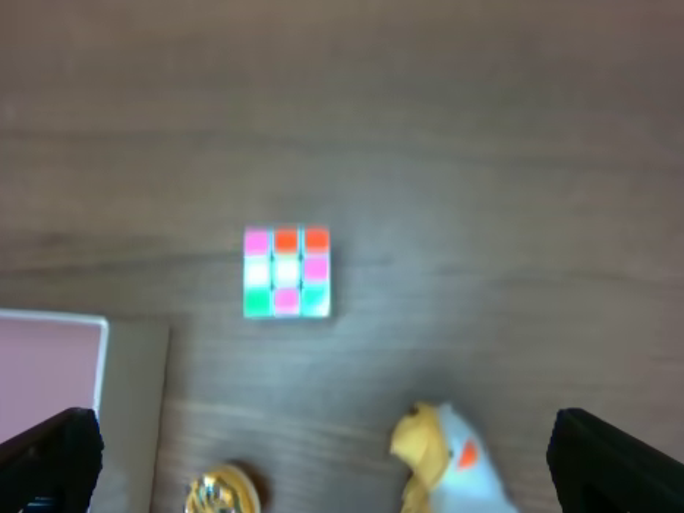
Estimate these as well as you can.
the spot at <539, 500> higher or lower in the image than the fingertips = Lower.
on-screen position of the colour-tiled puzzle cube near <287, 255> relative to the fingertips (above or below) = Above.
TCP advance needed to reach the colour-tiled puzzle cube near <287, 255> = 207 mm.
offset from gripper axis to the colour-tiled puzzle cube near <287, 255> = Left: 21 mm; down: 52 mm.
